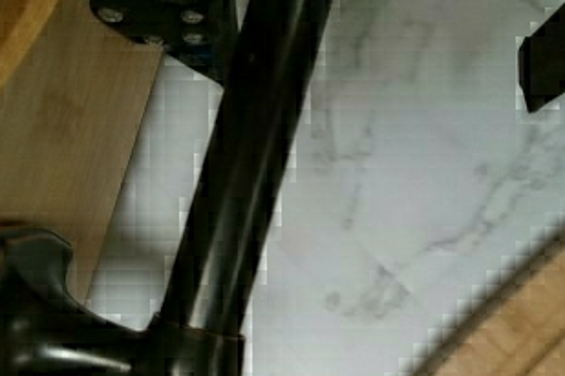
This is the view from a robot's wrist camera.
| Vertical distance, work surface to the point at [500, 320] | 1.6 cm |
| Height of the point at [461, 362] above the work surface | 1.6 cm |
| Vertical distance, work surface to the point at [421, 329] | 0.0 cm |
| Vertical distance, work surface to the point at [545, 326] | 1.5 cm |
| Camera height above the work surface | 23.3 cm |
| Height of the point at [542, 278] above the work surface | 1.6 cm |
